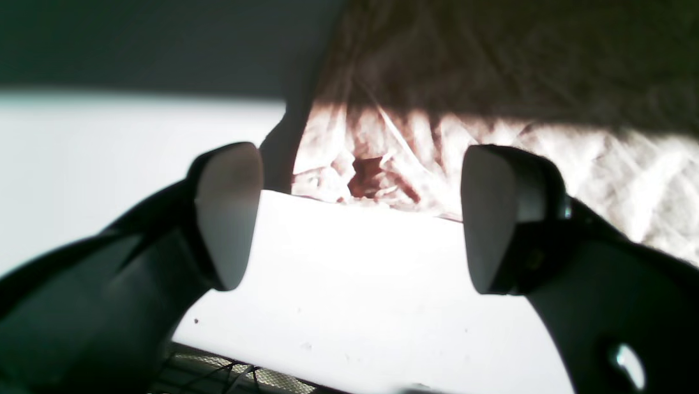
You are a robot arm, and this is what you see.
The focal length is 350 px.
How far away from the viewer does the surface at (488, 98) sit? Answer in a sentence.

From the viewpoint of this photo, the surface at (488, 98) is 25.3 cm away.

If I'm looking through this camera, how far away is the surface at (235, 7)? Answer in a sentence.

In camera coordinates, the surface at (235, 7) has a depth of 29.1 cm.

Need depth of the surface at (142, 54) from the camera. Answer in a sentence.

The surface at (142, 54) has a depth from the camera of 26.6 cm.

Give me the depth of the surface at (661, 173). Answer in a sentence.

Measured from the camera, the surface at (661, 173) is 22.9 cm away.

Need to know if the surface at (539, 54) is further from the camera than the surface at (503, 350). Yes or no?

Yes

